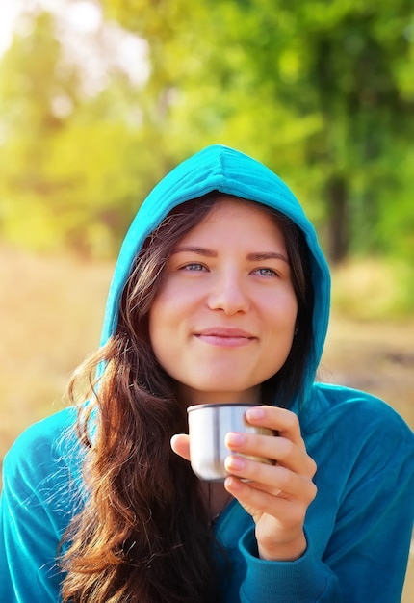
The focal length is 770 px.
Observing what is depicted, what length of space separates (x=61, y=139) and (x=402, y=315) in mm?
7901

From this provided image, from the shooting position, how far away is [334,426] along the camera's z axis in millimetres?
2455

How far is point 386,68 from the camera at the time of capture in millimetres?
14688

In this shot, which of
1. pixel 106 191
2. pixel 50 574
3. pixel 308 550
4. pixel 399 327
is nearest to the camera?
pixel 308 550

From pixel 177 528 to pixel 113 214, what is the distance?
14.5 meters

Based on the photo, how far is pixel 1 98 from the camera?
52.4ft

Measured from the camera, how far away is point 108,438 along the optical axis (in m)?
2.23

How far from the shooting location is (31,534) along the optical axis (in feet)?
7.52

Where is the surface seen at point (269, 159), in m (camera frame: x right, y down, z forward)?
(1.23, -2.80, 15.21)

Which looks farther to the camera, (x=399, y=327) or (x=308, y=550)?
(x=399, y=327)

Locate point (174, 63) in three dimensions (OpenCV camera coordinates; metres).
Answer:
(-0.65, -4.79, 15.49)

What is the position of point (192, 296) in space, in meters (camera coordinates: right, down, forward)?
(-0.04, -0.01, 2.06)

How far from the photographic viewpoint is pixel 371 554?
2268 millimetres

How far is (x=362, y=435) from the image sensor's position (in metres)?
2.42

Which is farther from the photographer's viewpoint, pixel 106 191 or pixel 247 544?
pixel 106 191

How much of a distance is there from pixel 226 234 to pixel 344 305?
12.1m

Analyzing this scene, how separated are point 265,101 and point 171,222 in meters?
13.5

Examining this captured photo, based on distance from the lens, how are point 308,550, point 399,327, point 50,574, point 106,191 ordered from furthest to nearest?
point 106,191 > point 399,327 > point 50,574 > point 308,550

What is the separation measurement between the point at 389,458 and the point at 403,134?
46.9 ft

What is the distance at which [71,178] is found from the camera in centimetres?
1592

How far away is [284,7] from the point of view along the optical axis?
13125mm

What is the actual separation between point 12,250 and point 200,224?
1340cm

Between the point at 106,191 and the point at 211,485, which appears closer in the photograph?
the point at 211,485
